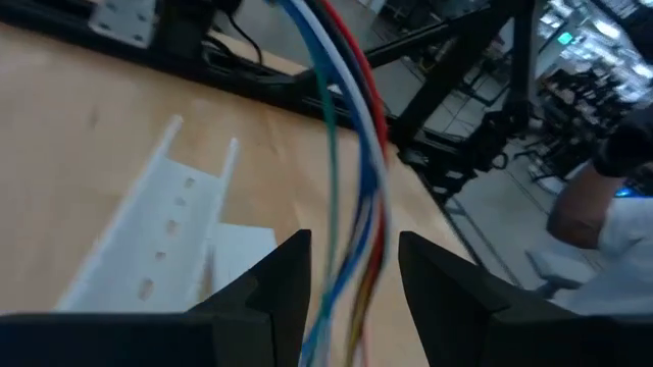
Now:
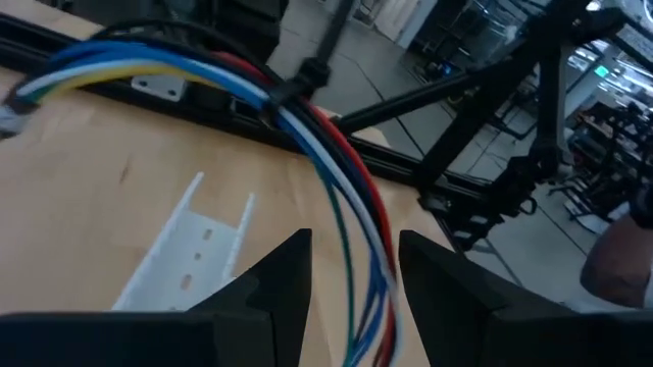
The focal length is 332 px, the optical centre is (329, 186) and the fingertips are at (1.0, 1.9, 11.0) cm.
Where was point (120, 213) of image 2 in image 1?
[92, 160]
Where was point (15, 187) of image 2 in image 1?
out of view
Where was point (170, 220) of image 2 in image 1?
[147, 168]
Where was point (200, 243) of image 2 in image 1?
[181, 191]
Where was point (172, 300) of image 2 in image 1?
[155, 246]
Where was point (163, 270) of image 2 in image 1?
[142, 219]
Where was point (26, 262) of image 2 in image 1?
out of view
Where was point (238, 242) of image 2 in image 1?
[222, 191]
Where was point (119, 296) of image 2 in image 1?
[92, 248]
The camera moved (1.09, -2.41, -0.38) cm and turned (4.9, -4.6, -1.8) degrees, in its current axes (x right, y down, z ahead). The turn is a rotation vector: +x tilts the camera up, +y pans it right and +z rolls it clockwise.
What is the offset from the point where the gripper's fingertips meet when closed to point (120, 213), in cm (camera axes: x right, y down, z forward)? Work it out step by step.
Same point in image 1: (92, 160)
Lens distortion: small
Without the rotation = (92, 160) rotated by (-4.9, 4.6, 1.8) degrees = (131, 182)
Parallax in y = 182 - 213 = -31 px
Pixels from centre = 182 - 186 = -4 px
Depth = (focal length * move down - pixels from centre * move ahead) / parallax = (332 * (-2.41) - (-4) * (-0.38)) / (-31) = (-800.12 - 1.52) / (-31) = -801.64 / (-31) = 25.9 cm
Right of the camera ≈ -16.5 cm
Down from the camera ≈ 2.2 cm
Offset = (right, down, depth) - fingertips = (-16.5, 2.2, 25.9) - (1.0, 1.9, 11.0) = (-17.5, 0.3, 14.9) cm
Between the fingers? no
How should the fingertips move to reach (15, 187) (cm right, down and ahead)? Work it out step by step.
Same point in image 1: out of view, so can't triangulate
Estimated depth ≈ 23.6 cm
Right of the camera ≈ -22.6 cm
Down from the camera ≈ 0.1 cm
Offset = (right, down, depth) - fingertips = (-22.6, 0.1, 23.6) - (1.0, 1.9, 11.0) = (-23.6, -1.8, 12.6) cm
Between the fingers? no
